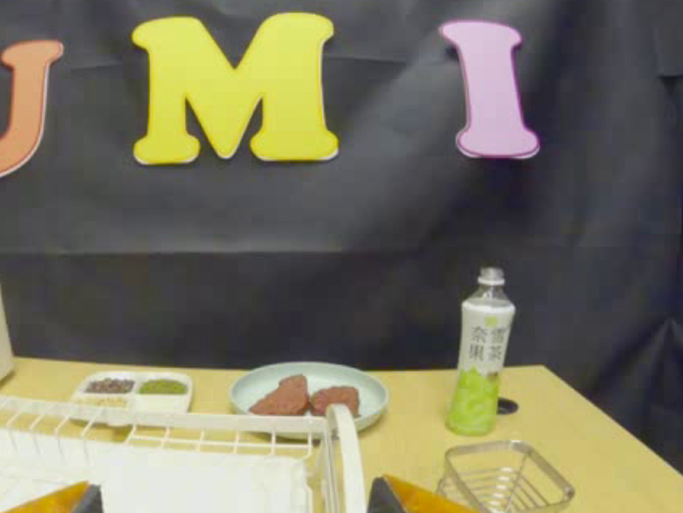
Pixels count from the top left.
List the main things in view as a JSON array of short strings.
["orange letter", "yellow letter M", "pink letter I", "black cloth backdrop", "wooden table", "divided white dish with food in it", "pale green plate", "two reddish-brown food pieces", "bottle with green and white label", "white wire rack", "small wire basket", "orange gripper fingers"]

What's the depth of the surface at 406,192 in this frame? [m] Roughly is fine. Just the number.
0.88

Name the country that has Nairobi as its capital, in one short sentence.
Nairobi is the capital of Kenya.

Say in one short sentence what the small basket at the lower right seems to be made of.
It seems to be made of metal wire.

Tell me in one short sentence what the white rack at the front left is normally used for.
It is normally used for holding dishes while they drain and dry.

